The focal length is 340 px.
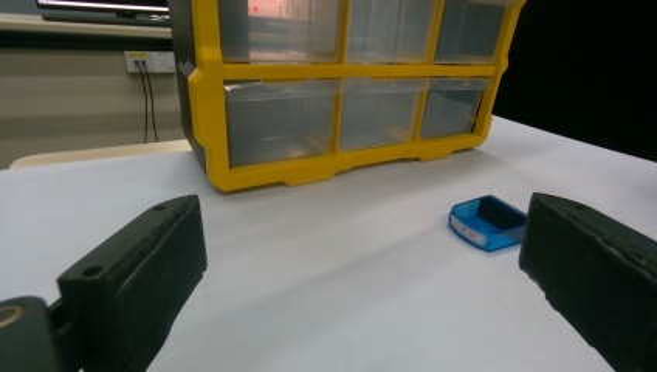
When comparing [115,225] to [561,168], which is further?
[561,168]

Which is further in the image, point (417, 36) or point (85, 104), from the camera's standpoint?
point (85, 104)

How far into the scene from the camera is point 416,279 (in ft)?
0.797

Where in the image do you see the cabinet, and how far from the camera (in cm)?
[341, 86], 33.6 cm

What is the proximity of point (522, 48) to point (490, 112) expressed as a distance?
0.479 meters

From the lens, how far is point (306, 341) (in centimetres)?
19.0

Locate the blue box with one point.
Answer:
(487, 222)

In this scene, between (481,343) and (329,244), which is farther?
(329,244)

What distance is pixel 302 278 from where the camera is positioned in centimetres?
23.6

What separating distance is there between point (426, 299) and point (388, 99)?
0.777 feet

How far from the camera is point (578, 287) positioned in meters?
0.072

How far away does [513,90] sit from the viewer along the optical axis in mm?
844

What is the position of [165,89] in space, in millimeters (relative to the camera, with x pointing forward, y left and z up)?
(1313, 642, 381)

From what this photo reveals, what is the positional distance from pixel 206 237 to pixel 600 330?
9.85 inches

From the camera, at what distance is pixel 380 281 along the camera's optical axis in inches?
9.40

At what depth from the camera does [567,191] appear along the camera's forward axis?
39.8 centimetres

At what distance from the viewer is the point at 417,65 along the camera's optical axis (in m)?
0.378

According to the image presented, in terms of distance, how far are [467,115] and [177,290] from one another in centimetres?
47.2

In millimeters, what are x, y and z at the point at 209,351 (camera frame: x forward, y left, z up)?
(181, 64, -89)
